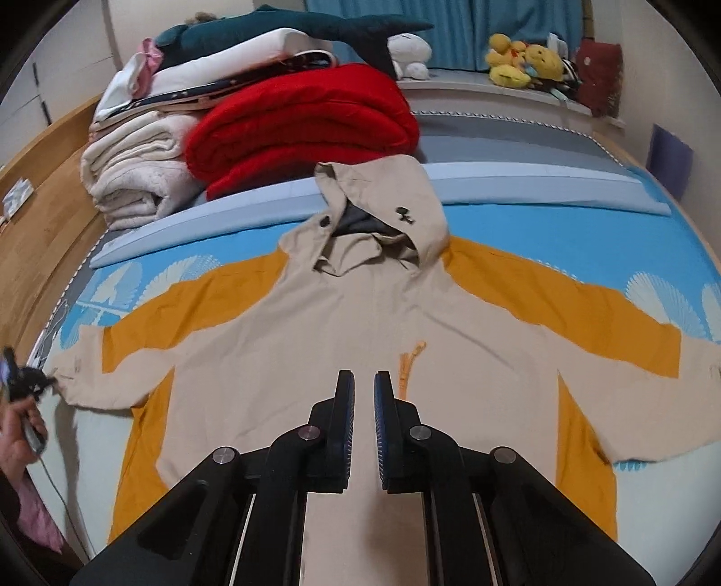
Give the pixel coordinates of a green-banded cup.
Not found.
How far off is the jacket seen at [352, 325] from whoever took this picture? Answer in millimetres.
325
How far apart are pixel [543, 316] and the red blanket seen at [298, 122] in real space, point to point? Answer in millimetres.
572
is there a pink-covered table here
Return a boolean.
False
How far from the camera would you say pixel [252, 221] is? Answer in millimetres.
519
